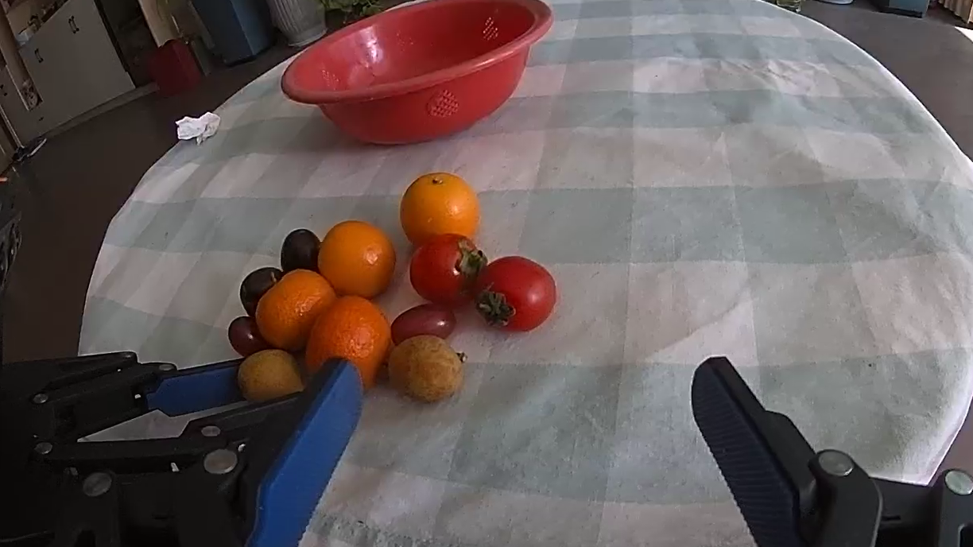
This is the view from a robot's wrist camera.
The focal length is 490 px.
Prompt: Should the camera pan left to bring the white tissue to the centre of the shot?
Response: Yes

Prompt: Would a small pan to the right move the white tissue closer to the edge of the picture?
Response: Yes

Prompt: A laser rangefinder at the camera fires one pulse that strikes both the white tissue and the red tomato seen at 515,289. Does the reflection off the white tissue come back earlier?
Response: No

